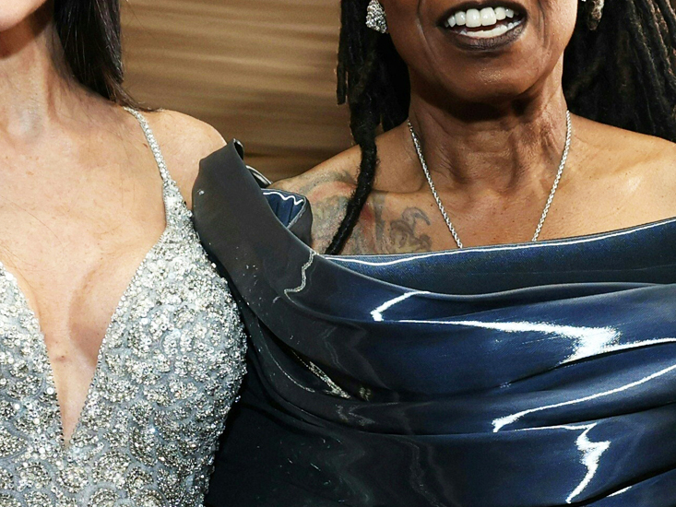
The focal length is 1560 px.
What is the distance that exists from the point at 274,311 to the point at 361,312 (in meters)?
0.10

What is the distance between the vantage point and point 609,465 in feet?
4.87

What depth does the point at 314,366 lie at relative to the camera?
156 centimetres

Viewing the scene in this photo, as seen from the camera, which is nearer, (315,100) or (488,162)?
(488,162)

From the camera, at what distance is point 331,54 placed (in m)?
6.28

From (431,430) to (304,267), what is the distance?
20 centimetres

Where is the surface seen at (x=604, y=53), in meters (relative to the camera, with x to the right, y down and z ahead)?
(0.32, -0.24, 1.89)

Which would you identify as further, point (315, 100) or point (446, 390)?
point (315, 100)

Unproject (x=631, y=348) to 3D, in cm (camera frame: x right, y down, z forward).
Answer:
(27, 9, 148)

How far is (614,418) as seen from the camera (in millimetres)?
1489

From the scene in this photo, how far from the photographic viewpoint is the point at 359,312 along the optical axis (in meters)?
1.50

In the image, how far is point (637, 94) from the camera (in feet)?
6.15

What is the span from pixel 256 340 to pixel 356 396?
0.44ft

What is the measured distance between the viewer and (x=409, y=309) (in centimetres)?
149

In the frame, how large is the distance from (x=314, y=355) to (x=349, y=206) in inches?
11.6

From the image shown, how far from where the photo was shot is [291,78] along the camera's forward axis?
22.4 feet

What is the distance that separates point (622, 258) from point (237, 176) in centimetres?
40

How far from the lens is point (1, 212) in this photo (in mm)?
1639

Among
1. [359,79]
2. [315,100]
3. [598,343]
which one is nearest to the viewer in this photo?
[598,343]

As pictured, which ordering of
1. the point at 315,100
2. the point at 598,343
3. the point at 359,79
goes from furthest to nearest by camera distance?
the point at 315,100 → the point at 359,79 → the point at 598,343

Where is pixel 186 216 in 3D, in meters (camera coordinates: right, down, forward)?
(-0.17, -0.04, 1.70)

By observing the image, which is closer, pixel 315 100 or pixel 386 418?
pixel 386 418

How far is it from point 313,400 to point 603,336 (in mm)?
294
